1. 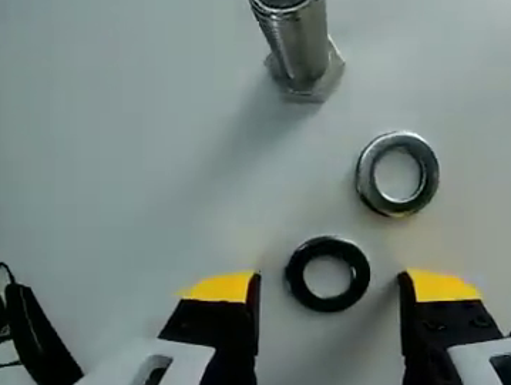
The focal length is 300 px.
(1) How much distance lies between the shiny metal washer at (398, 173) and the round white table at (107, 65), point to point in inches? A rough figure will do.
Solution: 7 in
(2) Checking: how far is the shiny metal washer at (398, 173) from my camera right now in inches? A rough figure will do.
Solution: 5 in
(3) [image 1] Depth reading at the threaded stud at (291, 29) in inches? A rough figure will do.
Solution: 3 in
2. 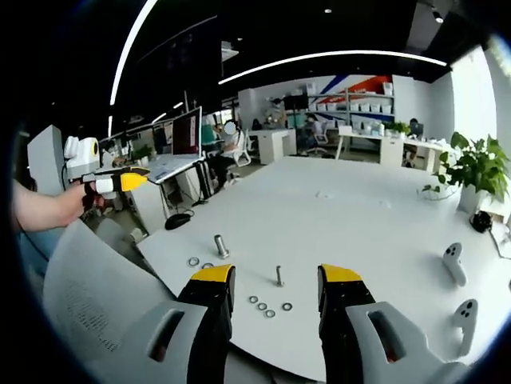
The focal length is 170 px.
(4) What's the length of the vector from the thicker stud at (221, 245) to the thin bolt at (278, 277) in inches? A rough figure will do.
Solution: 6 in
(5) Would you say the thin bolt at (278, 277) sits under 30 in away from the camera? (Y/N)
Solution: Y
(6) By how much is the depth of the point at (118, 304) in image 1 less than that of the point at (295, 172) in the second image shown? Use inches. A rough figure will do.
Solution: 31 in
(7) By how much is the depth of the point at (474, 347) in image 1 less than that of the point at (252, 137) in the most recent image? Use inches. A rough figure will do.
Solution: 170 in
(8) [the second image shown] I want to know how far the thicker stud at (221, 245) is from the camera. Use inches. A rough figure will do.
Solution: 15 in
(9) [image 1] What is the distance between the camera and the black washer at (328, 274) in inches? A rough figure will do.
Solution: 5 in
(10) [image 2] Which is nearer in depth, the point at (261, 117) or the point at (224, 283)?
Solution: the point at (224, 283)
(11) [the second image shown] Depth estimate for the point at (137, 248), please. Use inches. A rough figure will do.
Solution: 18 in
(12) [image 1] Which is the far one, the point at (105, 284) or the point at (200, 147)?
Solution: the point at (105, 284)
